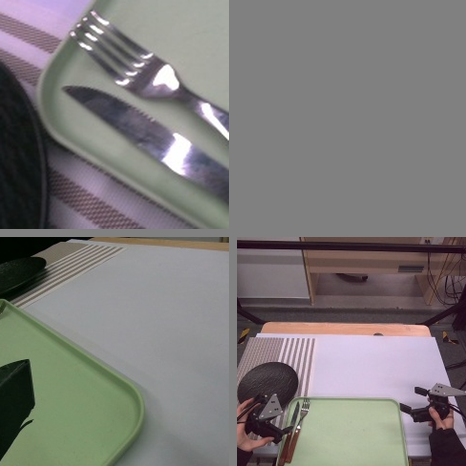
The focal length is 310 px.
Point (183, 86) appears at a camera distance of 0.16 m.
The 3D distance between point (47, 118) and point (209, 0) comes to 0.11 m.
The estimated distance from point (200, 186) to point (158, 129) is 0.03 m.
The image puts the knife at (163, 153) at a depth of 0.15 m.
Taking depth into account, point (183, 86) and the knife at (163, 153) are 0.04 m apart.
